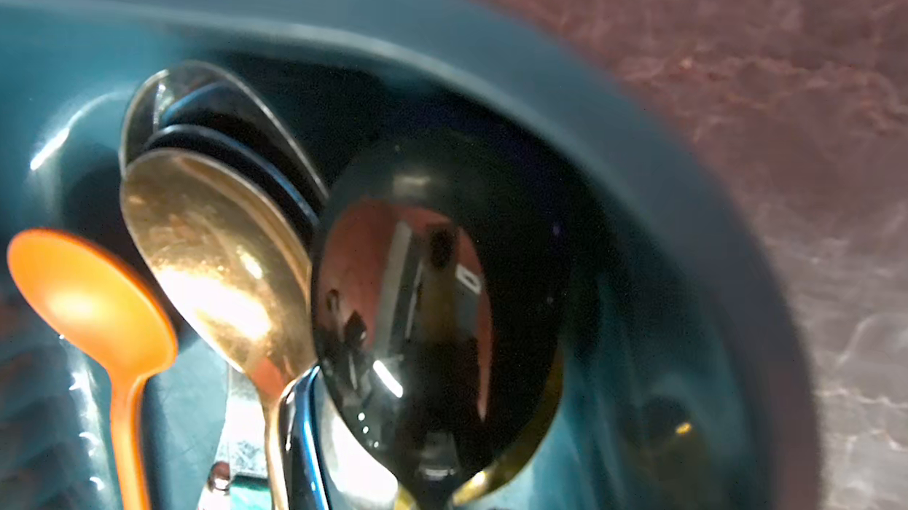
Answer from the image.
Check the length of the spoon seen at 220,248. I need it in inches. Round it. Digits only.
2
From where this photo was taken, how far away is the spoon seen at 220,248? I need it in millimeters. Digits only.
87
